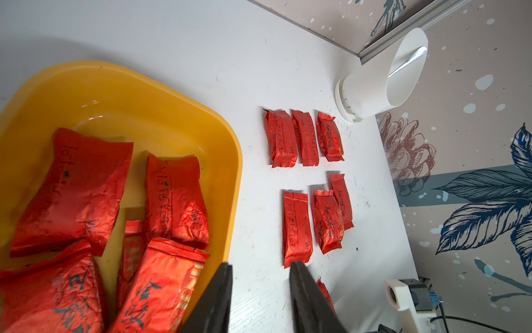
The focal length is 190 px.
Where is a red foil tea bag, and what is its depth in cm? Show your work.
Position in the image: (152, 311)
Endpoints: (133, 281), (186, 306)
Size in the image = √((186 − 133)² + (306 − 281)²) = 59 px
True size ≈ 5.0 cm
Depth = focal length × true size ÷ size in the image = 190 × 5.0 ÷ 59 = 16.1 cm
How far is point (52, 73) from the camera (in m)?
0.128
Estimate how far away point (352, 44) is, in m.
0.634
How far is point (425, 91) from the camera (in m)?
0.566
